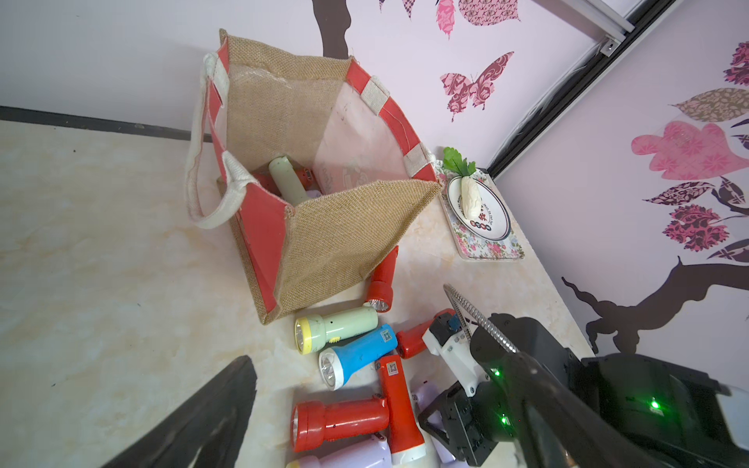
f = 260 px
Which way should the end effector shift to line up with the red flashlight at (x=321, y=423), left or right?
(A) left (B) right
A
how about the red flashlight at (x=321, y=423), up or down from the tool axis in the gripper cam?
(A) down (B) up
A
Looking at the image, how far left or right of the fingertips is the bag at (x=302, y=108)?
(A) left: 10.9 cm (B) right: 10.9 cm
A
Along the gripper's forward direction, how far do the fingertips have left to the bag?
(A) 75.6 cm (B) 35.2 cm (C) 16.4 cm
B
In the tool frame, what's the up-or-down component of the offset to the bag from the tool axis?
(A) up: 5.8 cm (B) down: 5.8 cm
A
